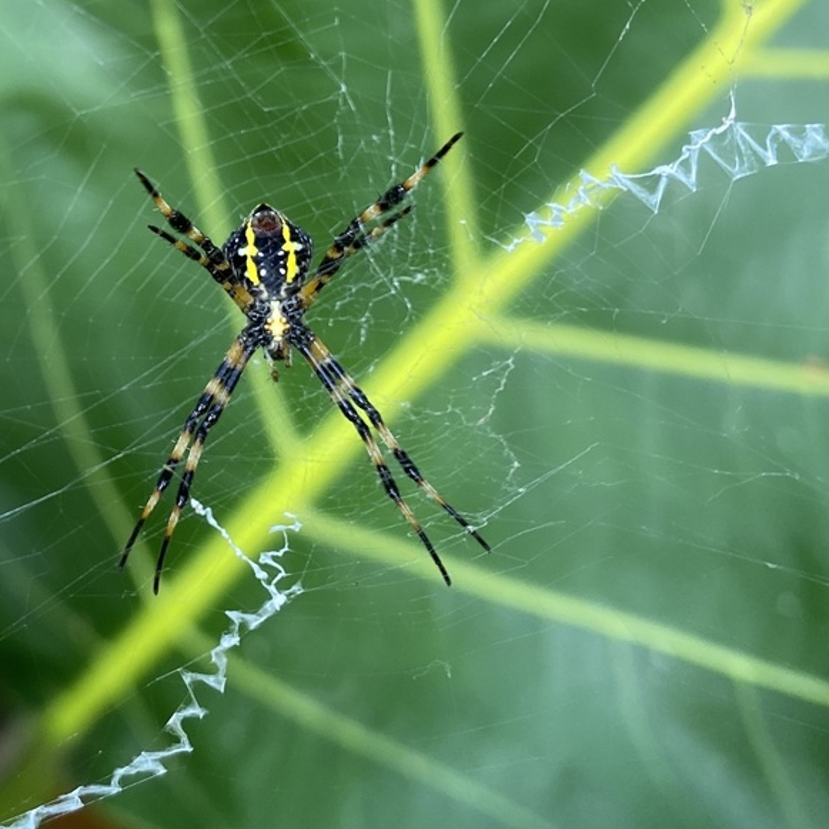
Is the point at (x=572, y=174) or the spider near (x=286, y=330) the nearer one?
The point at (x=572, y=174).
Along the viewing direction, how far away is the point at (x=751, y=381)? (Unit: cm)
8.3 cm.
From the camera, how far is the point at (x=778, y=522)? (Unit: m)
0.083 m.
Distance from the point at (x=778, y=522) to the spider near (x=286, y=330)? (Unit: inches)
1.9 in.
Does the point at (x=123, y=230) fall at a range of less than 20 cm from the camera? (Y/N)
Y.
